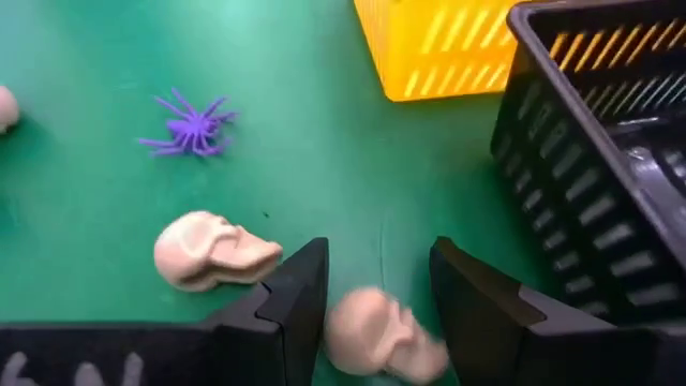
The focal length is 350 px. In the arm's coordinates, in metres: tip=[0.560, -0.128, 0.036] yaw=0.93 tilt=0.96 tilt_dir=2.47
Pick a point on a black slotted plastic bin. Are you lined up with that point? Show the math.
Black slotted plastic bin: at (600, 139)
Spot straight below the gripper: (378, 262)
Error right in the image ≈ 0.046 m
Error up in the image ≈ 0.010 m
Image right, in the arm's axes = (cos(yaw), sin(yaw)) = (cos(0.93), sin(0.93)) = (0.598, 0.802)
Image up, in the arm's axes = (-sin(yaw), cos(yaw)) = (-0.802, 0.598)
Move = error right × image right + error up × image up = 0.046 × (0.598, 0.802) + 0.010 × (-0.802, 0.598) = (0.019, 0.043) m
Target = tip + move = (0.560, -0.128) + (0.019, 0.043) = (0.579, -0.085) m
Distance to move = √(0.019² + 0.043²) = 0.047 m
Lined up (within 0.02 m)? 0.047 ≥ 0.02, so no
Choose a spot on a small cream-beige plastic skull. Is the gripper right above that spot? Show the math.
Small cream-beige plastic skull: at (375, 328)
Spot straight below the gripper: (378, 262)
Error right in the image ≈ -0.003 m
Error up in the image ≈ -0.023 m
Image right, in the arm's axes = (cos(yaw), sin(yaw)) = (cos(0.93), sin(0.93)) = (0.598, 0.802)
Image up, in the arm's axes = (-sin(yaw), cos(yaw)) = (-0.802, 0.598)
Move = error right × image right + error up × image up = -0.003 × (0.598, 0.802) + (-0.023) × (-0.802, 0.598) = (0.017, -0.016) m
Target = tip + move = (0.560, -0.128) + (0.017, -0.016) = (0.577, -0.144) m
Distance to move = √(0.017² + (-0.016)²) = 0.023 m
Lined up (within 0.02 m)? 0.023 ≥ 0.02, so no
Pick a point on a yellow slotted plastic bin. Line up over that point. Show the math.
Yellow slotted plastic bin: at (451, 48)
Spot straight below the gripper: (378, 262)
Error right in the image ≈ 0.027 m
Error up in the image ≈ 0.070 m
Image right, in the arm's axes = (cos(yaw), sin(yaw)) = (cos(0.93), sin(0.93)) = (0.598, 0.802)
Image up, in the arm's axes = (-sin(yaw), cos(yaw)) = (-0.802, 0.598)
Move = error right × image right + error up × image up = 0.027 × (0.598, 0.802) + 0.070 × (-0.802, 0.598) = (-0.040, 0.064) m
Target = tip + move = (0.560, -0.128) + (-0.040, 0.064) = (0.520, -0.064) m
Distance to move = √((-0.040)² + 0.064²) = 0.075 m
Lined up to begin with (within 0.02 m)? 0.075 ≥ 0.02, so no
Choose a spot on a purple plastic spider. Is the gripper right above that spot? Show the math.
Purple plastic spider: at (191, 128)
Spot straight below the gripper: (378, 262)
Error right in the image ≈ -0.068 m
Error up in the image ≈ 0.046 m
Image right, in the arm's axes = (cos(yaw), sin(yaw)) = (cos(0.93), sin(0.93)) = (0.598, 0.802)
Image up, in the arm's axes = (-sin(yaw), cos(yaw)) = (-0.802, 0.598)
Move = error right × image right + error up × image up = -0.068 × (0.598, 0.802) + 0.046 × (-0.802, 0.598) = (-0.078, -0.027) m
Target = tip + move = (0.560, -0.128) + (-0.078, -0.027) = (0.482, -0.155) m
Distance to move = √((-0.078)² + (-0.027)²) = 0.083 m
Lined up (within 0.02 m)? 0.083 ≥ 0.02, so no
